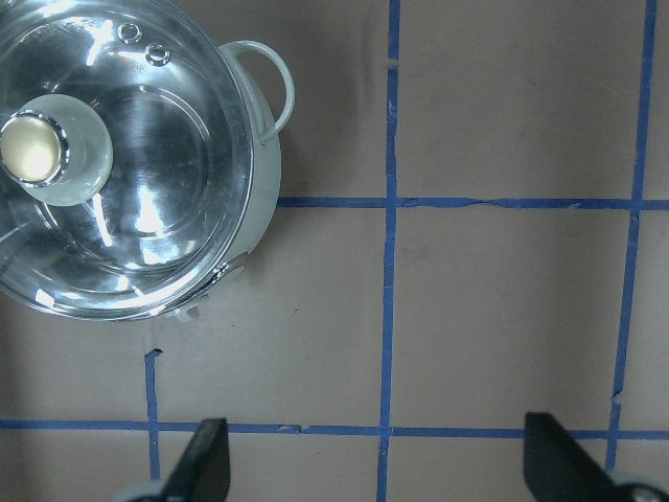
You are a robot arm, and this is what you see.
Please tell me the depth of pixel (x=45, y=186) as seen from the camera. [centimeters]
~28.8 cm

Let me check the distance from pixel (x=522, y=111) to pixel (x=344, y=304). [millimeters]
~251 mm

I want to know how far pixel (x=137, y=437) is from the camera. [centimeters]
~51.7 cm

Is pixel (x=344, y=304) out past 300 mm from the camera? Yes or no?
yes

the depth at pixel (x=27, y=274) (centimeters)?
~37.0 cm

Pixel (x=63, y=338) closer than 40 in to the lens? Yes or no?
yes

